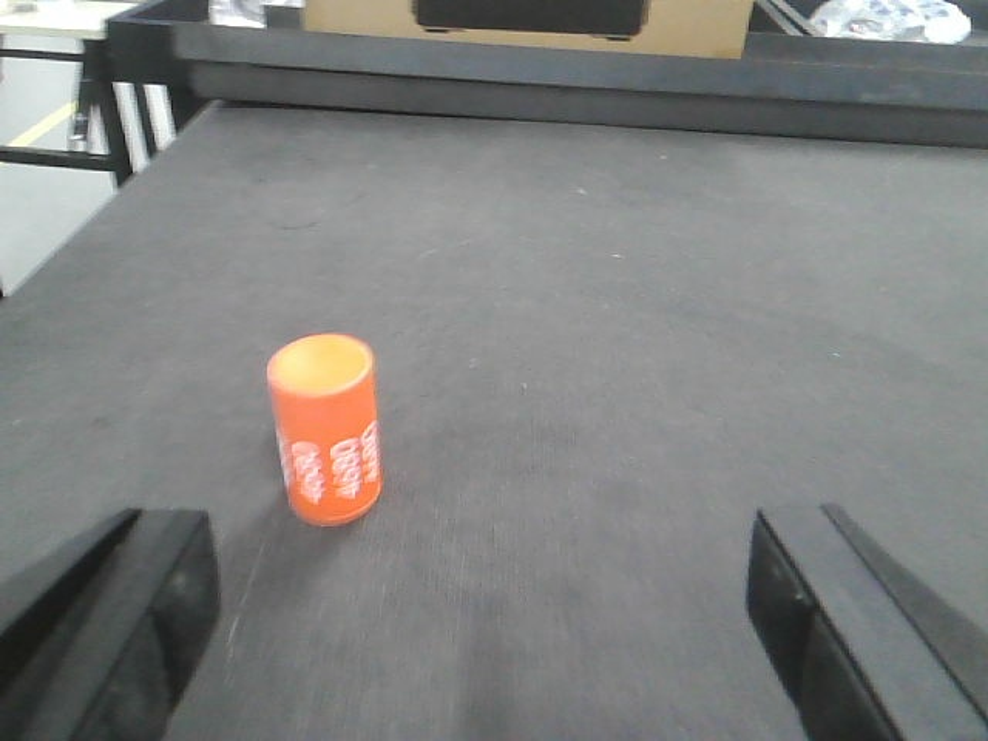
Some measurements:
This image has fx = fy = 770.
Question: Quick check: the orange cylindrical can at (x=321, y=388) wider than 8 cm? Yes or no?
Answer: No.

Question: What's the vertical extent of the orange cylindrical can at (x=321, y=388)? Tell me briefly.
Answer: Its top is 7.9 cm up.

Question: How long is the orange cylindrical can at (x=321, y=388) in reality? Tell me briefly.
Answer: Best guess, 8.8 cm.

